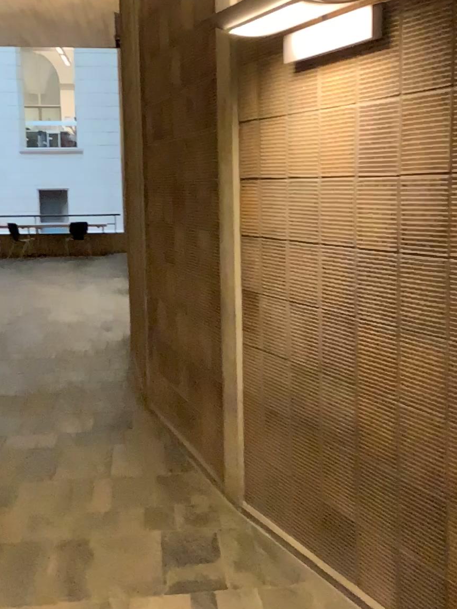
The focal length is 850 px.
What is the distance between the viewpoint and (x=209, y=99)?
4127 millimetres

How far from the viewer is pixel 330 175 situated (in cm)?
311

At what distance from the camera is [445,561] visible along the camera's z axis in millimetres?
2664

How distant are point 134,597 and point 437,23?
2.27 meters

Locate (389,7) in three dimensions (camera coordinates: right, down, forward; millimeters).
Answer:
(517, -954, 2689)

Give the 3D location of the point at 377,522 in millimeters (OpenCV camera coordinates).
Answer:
(525, 765, 3001)

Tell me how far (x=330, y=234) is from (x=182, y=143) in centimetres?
167

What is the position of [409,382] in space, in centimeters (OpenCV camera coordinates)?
(59, 25, 277)

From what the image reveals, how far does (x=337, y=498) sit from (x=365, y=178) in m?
1.22

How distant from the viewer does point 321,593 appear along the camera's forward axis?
3215 mm

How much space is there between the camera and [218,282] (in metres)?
4.24

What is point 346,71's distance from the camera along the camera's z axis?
2.95 metres

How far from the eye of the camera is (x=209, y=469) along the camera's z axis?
4547 millimetres

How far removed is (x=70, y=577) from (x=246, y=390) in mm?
1140

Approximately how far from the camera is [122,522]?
392 centimetres

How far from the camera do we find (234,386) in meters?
4.10
